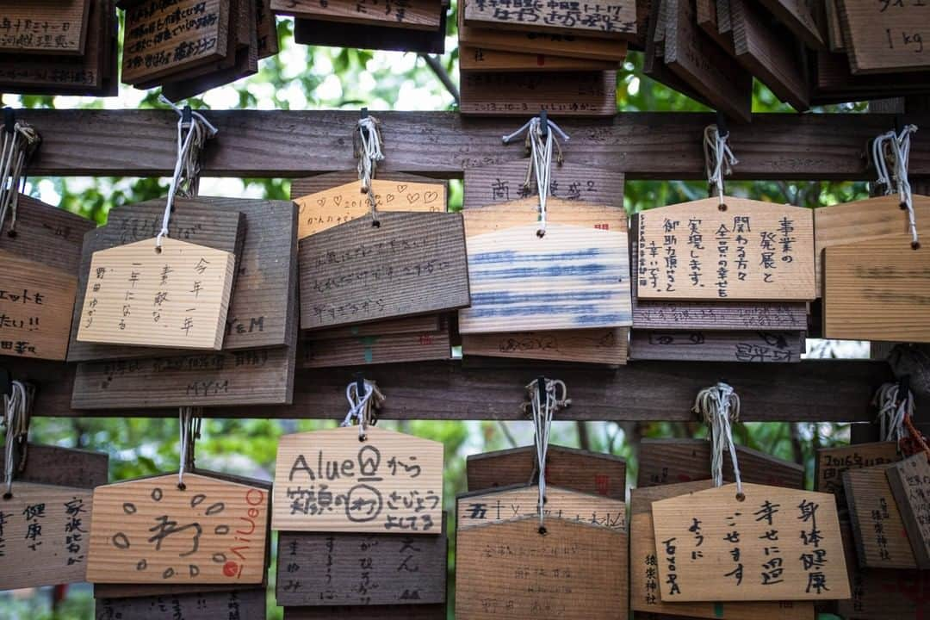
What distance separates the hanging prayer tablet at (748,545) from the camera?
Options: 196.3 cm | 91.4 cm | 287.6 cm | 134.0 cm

91.4 cm

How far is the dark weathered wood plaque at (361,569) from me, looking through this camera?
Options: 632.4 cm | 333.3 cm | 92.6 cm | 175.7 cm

92.6 cm

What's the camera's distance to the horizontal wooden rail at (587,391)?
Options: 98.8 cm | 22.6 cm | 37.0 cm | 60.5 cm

98.8 cm

